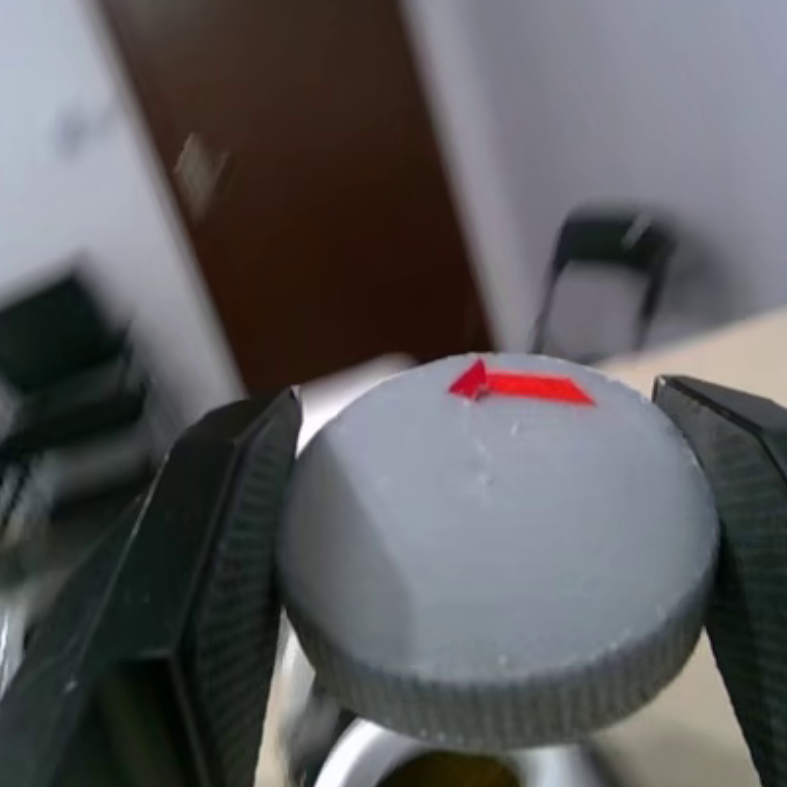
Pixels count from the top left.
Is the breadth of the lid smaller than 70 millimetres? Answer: Yes
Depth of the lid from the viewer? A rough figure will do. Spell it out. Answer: Eighty millimetres
